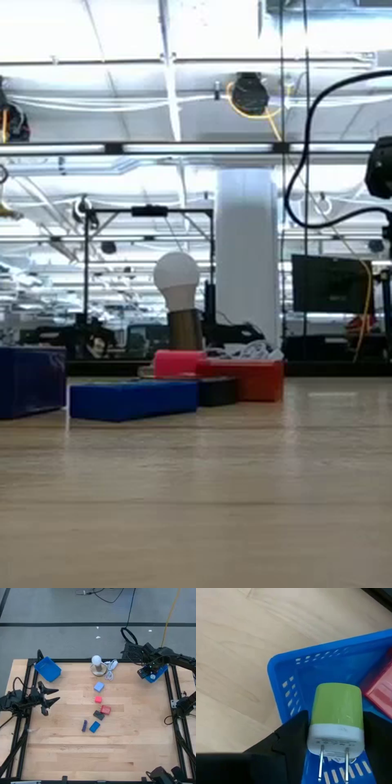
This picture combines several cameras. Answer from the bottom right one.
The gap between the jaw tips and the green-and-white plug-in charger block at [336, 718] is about 25 mm.
